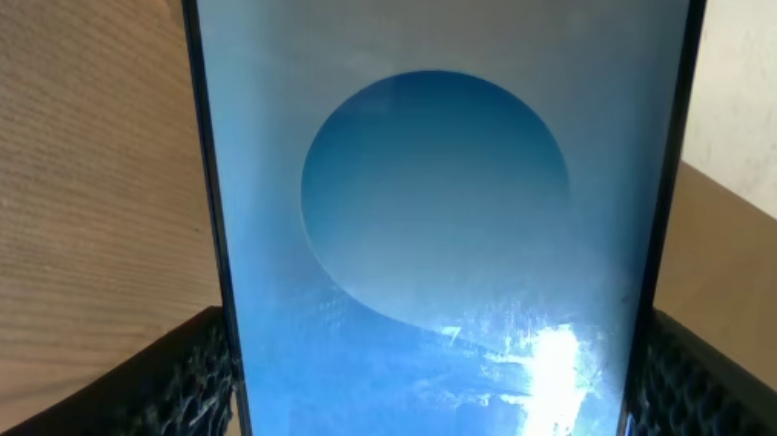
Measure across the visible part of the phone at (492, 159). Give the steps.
Real span ≈ 7.5 cm
Edges: (204, 159), (677, 159)
Apparent span = 677 - 204 = 473 px
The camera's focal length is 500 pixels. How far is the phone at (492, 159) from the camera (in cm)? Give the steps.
Distance = focal length * real span / apparent span = 500 * 7.5 / 473 = 7.9 cm
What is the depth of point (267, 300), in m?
0.087
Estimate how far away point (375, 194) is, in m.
0.081
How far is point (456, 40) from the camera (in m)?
0.073
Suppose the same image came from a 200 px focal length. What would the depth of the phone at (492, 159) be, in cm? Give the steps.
Distance = focal length * real span / apparent span = 200 * 7.5 / 473 = 3.2 cm
